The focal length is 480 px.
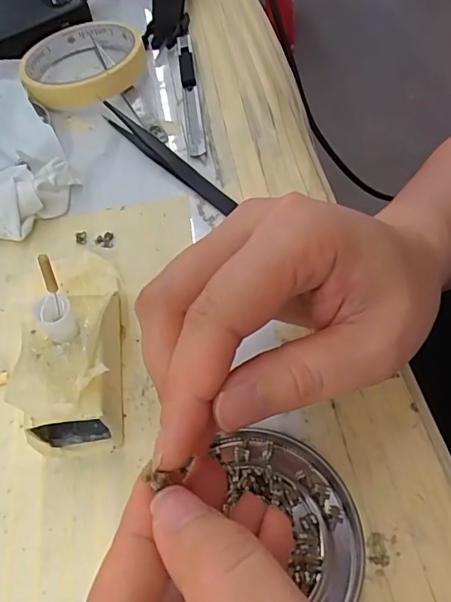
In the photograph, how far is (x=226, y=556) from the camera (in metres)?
0.101

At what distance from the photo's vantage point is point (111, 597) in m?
0.110

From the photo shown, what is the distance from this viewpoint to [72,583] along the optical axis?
0.570ft

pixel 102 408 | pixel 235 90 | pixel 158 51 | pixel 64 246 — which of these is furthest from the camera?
pixel 158 51

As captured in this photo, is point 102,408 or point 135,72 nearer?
point 102,408

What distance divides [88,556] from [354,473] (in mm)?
106

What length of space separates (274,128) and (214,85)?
60 mm

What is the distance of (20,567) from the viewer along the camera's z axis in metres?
0.178

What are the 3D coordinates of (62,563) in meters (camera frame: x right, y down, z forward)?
(-0.061, 0.098, 0.178)

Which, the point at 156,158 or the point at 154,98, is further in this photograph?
the point at 154,98

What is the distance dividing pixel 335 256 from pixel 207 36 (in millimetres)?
285

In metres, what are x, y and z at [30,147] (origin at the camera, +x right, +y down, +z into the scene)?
(-0.124, -0.097, 0.308)

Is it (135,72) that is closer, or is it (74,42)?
(135,72)

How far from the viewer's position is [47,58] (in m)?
0.369

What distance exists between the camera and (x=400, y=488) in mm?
185

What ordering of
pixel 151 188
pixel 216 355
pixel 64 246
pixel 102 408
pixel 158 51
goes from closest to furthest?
1. pixel 216 355
2. pixel 102 408
3. pixel 64 246
4. pixel 151 188
5. pixel 158 51

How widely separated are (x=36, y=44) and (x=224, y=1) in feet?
0.496

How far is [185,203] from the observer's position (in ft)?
0.919

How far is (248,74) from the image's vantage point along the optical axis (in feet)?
1.078

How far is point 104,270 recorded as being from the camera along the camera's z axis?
21.1cm

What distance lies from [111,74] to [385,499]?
296 millimetres

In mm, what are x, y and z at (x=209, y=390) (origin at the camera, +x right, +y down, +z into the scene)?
(-4, 24, 129)

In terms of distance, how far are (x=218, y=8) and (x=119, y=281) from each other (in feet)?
0.927
